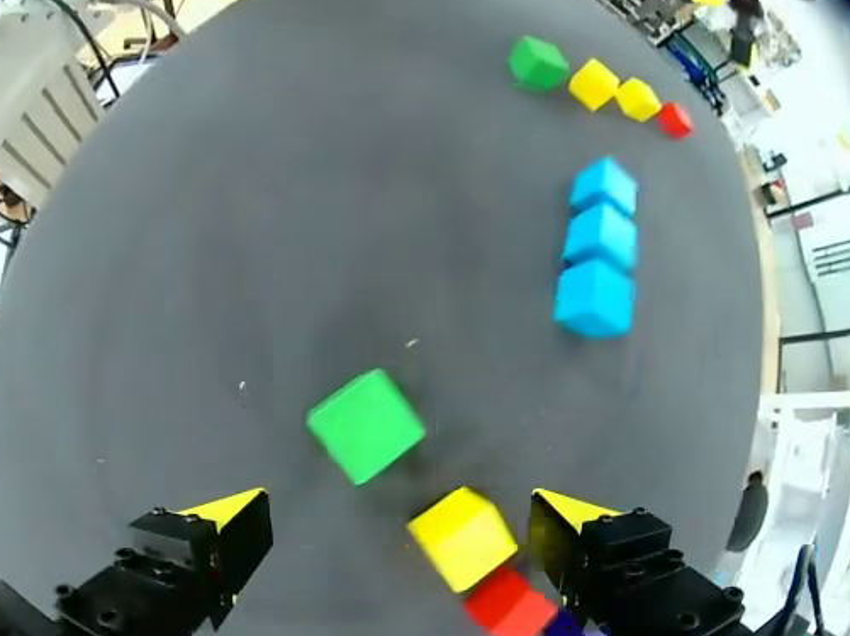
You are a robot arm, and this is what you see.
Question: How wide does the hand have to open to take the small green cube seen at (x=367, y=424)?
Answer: About 3.3 centimeters.

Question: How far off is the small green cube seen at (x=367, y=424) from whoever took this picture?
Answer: About 12.2 centimeters.

